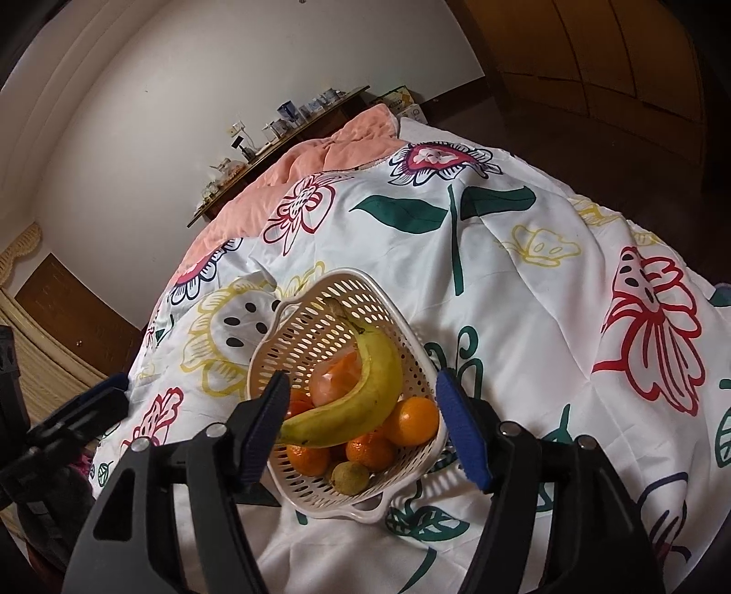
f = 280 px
1. Give the pixel coordinates of the banana.
(366,402)
2. I'd like the distance from the camera to the cream perforated basket. Answer in a sentence.
Its depth is about 9.5 in.
3. Which is more close to camera, point (259,192) or point (402,286)? Tell me briefly.
Going with point (402,286).
4. Please report how much more distance separates the camera from point (157,157) than from point (159,330). Tell me briefly.
59.4 in, approximately.
5. depth check: the small green fruit vs point (546,395), which is farther
Answer in a sentence.
The small green fruit is further.
